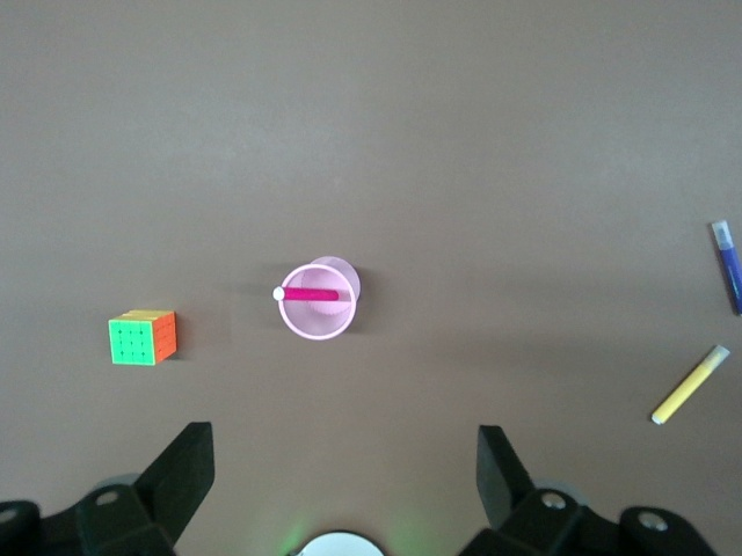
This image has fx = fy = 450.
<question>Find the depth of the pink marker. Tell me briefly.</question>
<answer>Depth: 50.7 centimeters.</answer>
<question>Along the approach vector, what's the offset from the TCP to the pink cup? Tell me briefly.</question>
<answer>About 41.7 centimeters.</answer>
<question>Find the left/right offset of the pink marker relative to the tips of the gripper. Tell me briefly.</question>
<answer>Something like 9.4 centimeters left.</answer>
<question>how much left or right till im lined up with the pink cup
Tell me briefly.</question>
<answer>About 6.8 centimeters left, I think.</answer>
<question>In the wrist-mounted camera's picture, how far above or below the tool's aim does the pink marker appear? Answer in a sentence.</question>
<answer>Nudge it 1.9 centimeters up.</answer>
